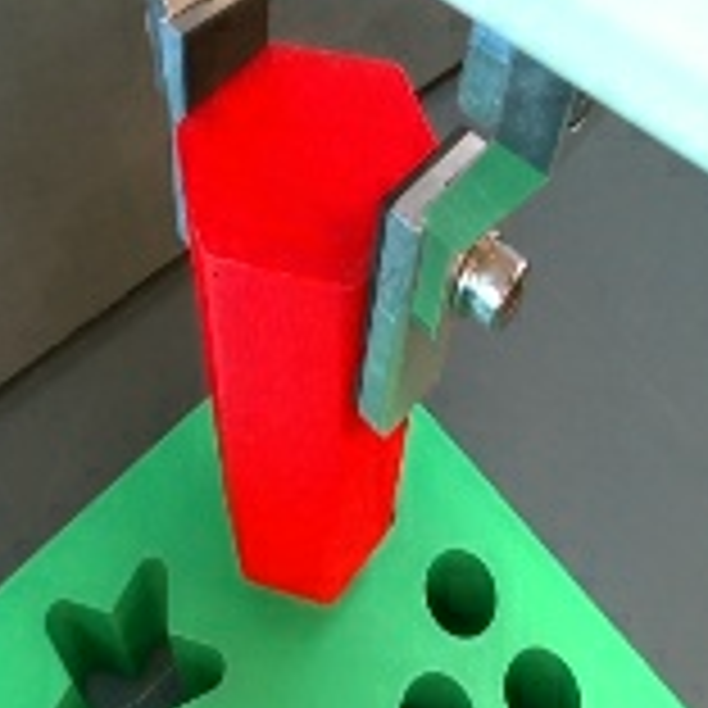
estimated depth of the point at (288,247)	124mm
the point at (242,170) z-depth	133mm
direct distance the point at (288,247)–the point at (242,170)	18mm
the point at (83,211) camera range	299mm
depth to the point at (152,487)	225mm
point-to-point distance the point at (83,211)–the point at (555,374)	211mm
